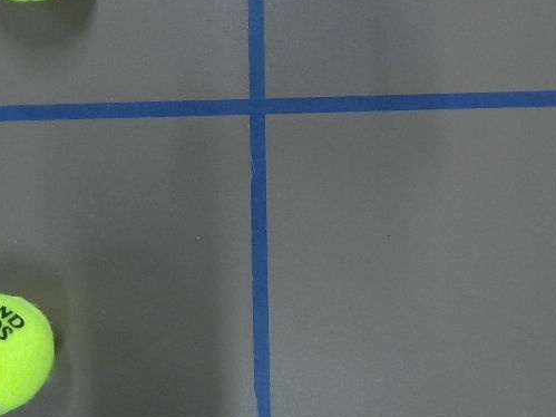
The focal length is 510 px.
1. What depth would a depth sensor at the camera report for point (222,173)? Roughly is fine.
Somewhere near 13 in.
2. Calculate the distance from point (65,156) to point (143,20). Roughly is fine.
I'd say 4 in.
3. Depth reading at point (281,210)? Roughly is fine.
Roughly 13 in from the viewpoint.
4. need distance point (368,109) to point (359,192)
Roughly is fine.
I get 2 in.
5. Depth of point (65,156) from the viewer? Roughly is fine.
The depth is 13 in.
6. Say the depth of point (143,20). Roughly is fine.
I'd estimate 13 in.
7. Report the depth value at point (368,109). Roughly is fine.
It's roughly 13 in from the lens.
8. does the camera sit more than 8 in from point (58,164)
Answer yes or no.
Yes
